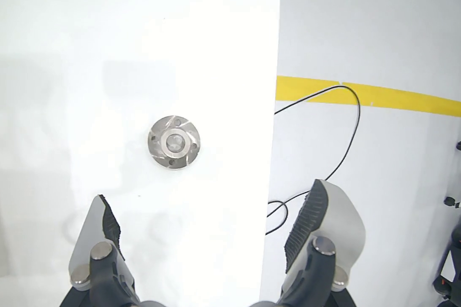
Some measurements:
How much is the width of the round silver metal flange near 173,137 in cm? 5.5 cm
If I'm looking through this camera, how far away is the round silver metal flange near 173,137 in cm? 21.8 cm
